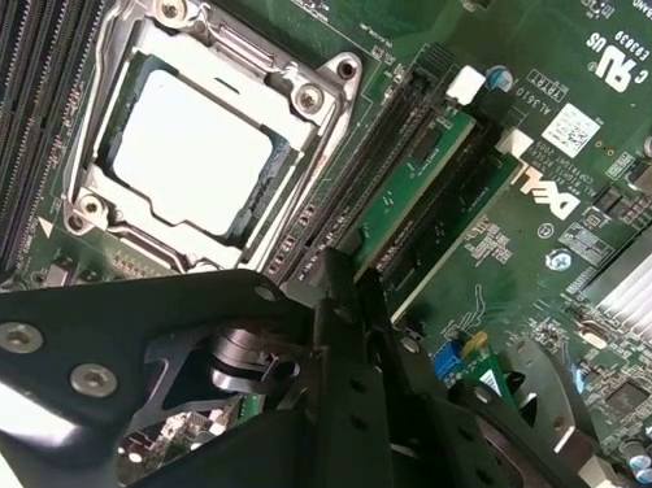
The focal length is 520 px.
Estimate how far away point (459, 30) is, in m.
0.14
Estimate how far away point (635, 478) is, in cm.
20.7
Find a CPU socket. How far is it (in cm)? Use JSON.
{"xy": [211, 130], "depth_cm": 15.9}
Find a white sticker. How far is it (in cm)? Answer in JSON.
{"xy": [572, 130], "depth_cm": 15.4}
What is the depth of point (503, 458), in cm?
11.0
